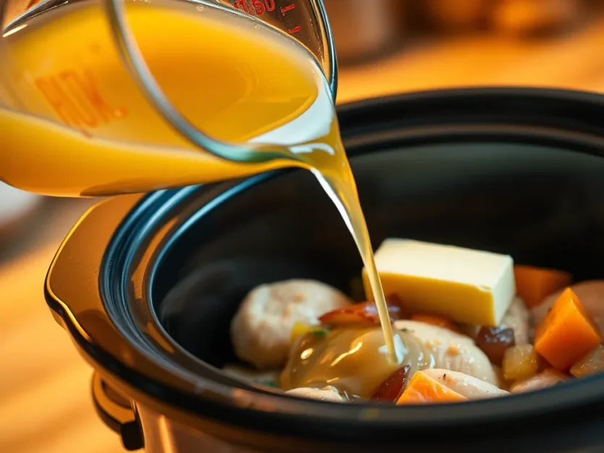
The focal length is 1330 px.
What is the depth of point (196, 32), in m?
0.47
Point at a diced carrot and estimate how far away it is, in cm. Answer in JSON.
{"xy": [566, 332], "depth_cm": 53.5}
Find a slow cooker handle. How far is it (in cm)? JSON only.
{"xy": [117, 414], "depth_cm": 51.4}
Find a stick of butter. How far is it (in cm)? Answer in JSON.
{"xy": [445, 280], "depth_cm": 56.5}
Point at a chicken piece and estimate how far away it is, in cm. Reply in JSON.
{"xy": [278, 318], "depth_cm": 57.1}
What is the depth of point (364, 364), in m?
0.52
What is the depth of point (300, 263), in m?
0.61
